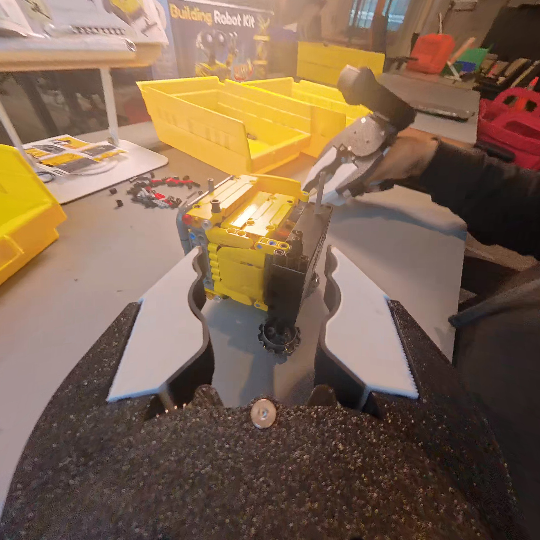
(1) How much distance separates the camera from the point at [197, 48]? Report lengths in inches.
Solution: 21.0 inches
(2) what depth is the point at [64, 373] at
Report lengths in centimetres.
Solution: 18.4 centimetres
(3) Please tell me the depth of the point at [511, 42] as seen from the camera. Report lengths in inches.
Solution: 138.1 inches
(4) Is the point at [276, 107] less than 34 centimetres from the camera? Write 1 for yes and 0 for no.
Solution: 0
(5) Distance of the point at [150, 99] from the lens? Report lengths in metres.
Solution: 0.444 metres
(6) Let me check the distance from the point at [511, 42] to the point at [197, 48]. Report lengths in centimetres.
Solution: 575.9 centimetres
